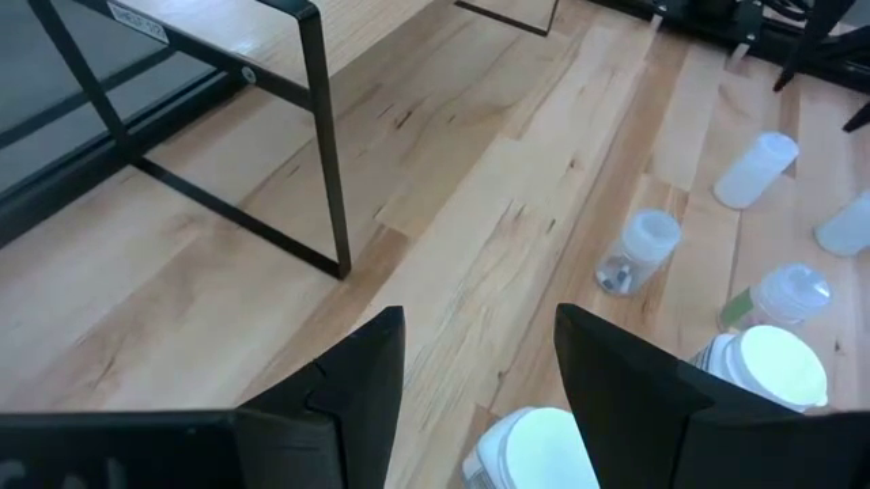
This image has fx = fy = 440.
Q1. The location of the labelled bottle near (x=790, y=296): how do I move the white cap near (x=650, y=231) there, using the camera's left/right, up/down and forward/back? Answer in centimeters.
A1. right 7.7 cm, down 4.0 cm, back 1.6 cm

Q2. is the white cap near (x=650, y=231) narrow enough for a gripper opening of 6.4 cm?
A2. yes

